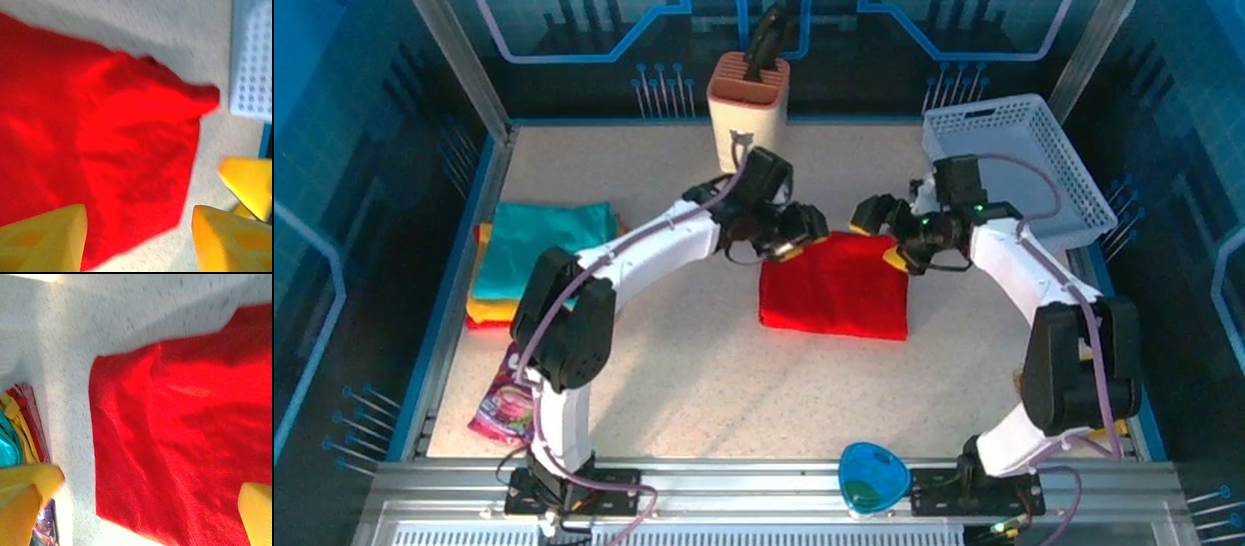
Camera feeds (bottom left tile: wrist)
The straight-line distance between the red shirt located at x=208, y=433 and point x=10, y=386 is 58.3 cm.
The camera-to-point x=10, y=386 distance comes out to 59.0 cm.
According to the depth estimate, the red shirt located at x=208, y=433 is 16.5 cm from the camera.
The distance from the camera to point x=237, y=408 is 14.9 cm.
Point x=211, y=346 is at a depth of 15.1 cm.
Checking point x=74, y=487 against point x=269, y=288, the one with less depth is point x=269, y=288.
